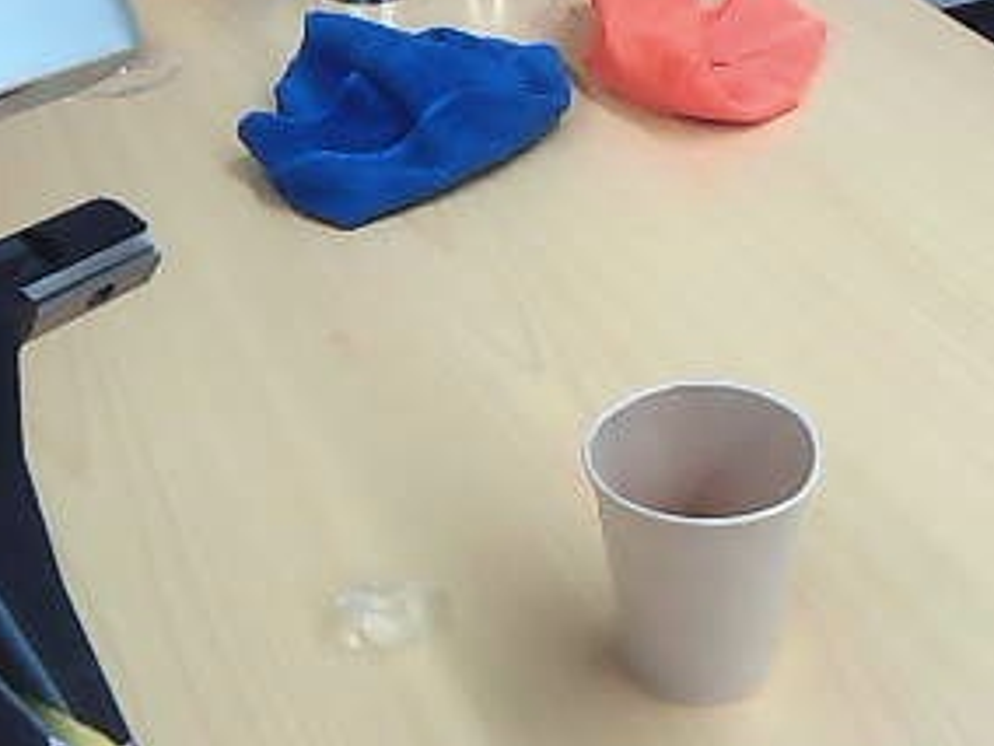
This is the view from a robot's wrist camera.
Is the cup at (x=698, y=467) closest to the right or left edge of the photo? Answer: right
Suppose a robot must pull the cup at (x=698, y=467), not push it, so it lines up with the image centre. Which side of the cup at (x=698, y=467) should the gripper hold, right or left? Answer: left
